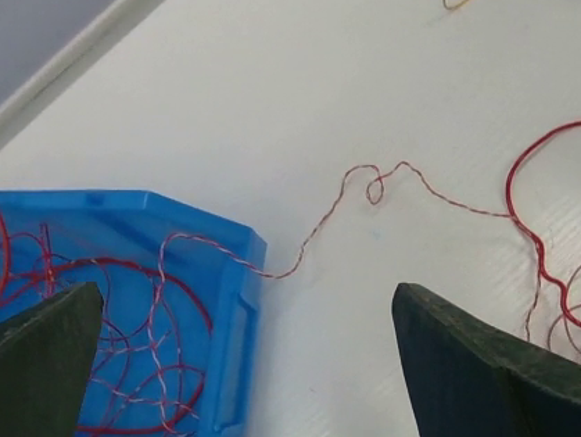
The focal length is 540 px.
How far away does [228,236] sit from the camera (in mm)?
296

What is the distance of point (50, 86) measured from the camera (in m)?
0.479

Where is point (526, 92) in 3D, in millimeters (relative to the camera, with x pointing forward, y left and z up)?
(349, -148, 79)

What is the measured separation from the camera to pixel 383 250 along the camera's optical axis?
340 mm

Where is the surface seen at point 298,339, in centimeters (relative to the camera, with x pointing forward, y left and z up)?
(33.5, -0.5, -7.5)

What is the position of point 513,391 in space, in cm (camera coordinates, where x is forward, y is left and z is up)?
(8.0, -3.3, -2.5)

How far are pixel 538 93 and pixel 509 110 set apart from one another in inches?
0.79

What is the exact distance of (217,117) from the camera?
408 mm

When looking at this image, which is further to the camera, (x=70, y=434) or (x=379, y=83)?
(x=379, y=83)

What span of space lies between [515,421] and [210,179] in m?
0.330

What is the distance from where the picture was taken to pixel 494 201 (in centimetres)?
33.1

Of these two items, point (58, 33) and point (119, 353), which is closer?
point (119, 353)

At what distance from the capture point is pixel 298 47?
1.340ft

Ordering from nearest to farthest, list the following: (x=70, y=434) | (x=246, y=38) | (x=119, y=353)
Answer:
(x=70, y=434) → (x=119, y=353) → (x=246, y=38)

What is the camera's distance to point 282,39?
1.361 feet

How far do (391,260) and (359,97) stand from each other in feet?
0.388

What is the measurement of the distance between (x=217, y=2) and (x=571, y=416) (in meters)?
0.441

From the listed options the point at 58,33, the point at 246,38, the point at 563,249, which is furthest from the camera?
the point at 58,33

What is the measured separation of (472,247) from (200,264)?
16.8 centimetres

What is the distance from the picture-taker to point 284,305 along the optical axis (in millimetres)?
345

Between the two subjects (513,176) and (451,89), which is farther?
(451,89)

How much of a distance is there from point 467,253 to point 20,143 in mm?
370

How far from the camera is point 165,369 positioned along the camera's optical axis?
13.71 inches
